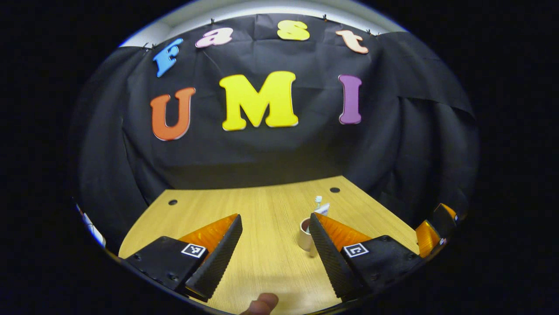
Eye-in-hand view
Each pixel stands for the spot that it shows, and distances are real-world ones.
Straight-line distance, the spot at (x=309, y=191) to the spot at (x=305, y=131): twenty-six centimetres.
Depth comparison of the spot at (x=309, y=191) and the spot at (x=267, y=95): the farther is the spot at (x=309, y=191).
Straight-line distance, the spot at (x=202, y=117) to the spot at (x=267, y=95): twenty-six centimetres.
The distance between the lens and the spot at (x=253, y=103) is forty-five centimetres.
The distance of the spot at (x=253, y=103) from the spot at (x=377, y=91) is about fifty-five centimetres.
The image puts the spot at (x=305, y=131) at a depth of fifty-one centimetres.
